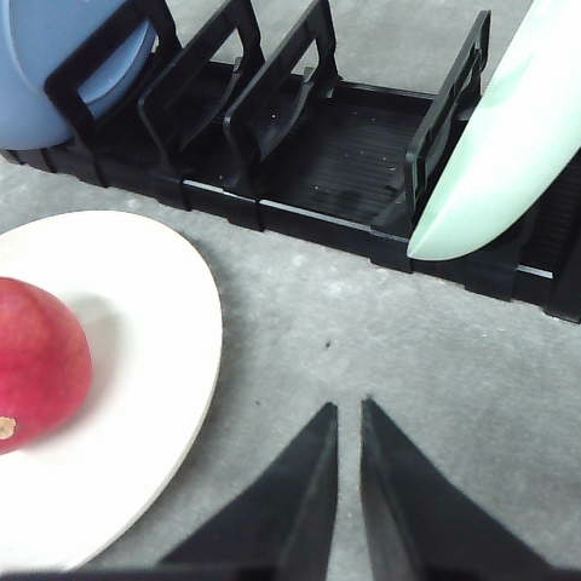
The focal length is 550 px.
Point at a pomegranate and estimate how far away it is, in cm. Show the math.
Location: (21, 354)
Opposite edges: (21, 281), (21, 446)
Size in the image = 446 - 281 = 165 px
True size ~ 7.1 cm
Depth = focal length * true size / size in the image = 550 * 7.1 / 165 = 23.7 cm
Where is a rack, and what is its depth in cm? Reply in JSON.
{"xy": [315, 156], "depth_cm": 33.1}
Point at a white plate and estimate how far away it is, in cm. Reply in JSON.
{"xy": [42, 505], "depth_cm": 24.6}
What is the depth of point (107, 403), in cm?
27.1
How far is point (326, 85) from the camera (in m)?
0.337
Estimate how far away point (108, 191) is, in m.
0.359
